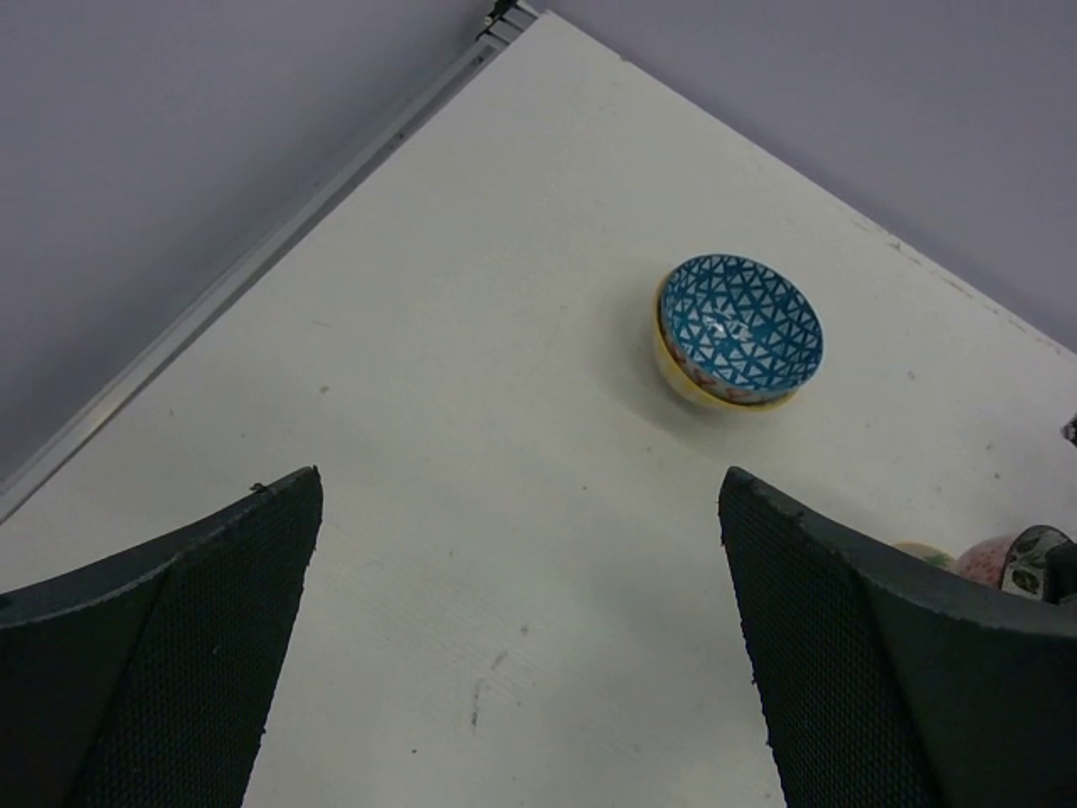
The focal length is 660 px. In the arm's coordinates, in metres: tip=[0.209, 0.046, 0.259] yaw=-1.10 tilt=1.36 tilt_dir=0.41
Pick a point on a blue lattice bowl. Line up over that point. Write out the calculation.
Blue lattice bowl: at (746, 329)
Where the gripper would land: (402, 667)
Offset right in the image ≈ 0.227 m
Offset up in the image ≈ 0.243 m
Image right, in the arm's axes = (cos(yaw), sin(yaw)) = (cos(-1.10), sin(-1.10)) = (0.454, -0.891)
Image up, in the arm's axes = (-sin(yaw), cos(yaw)) = (0.891, 0.454)
Move = offset right × image right + offset up × image up = 0.227 × (0.454, -0.891) + 0.243 × (0.891, 0.454) = (0.320, -0.092) m
New position = tip + move = (0.209, 0.046) + (0.320, -0.092) = (0.529, -0.046) m
Length of the move = √(0.320² + (-0.092)²) = 0.333 m
Lined up before the move (within 0.02 m)? 0.333 ≥ 0.02, so no
